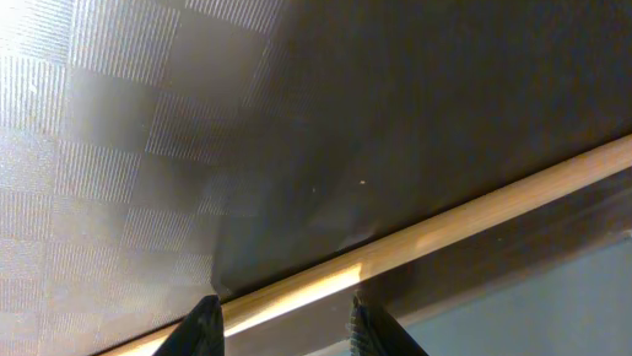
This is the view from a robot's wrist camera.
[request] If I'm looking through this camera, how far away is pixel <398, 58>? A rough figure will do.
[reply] 7 cm.
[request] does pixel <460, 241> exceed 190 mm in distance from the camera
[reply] Nope.
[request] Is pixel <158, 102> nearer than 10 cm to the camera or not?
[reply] Yep.
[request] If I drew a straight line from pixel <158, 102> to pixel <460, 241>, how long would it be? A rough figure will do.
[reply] 7 cm.
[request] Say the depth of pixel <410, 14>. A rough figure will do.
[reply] 6 cm.
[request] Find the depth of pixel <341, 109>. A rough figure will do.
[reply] 7 cm.
